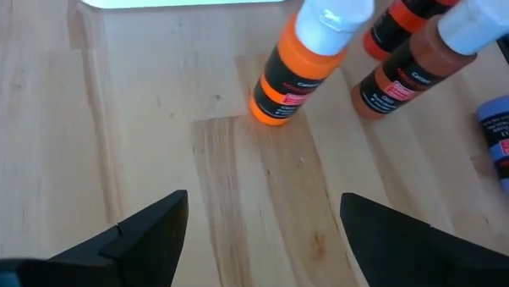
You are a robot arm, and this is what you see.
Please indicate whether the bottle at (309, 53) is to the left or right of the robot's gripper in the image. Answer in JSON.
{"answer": "right"}
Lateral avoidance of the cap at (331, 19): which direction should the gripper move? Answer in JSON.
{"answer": "left"}
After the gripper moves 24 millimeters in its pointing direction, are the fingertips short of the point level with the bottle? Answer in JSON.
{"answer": true}
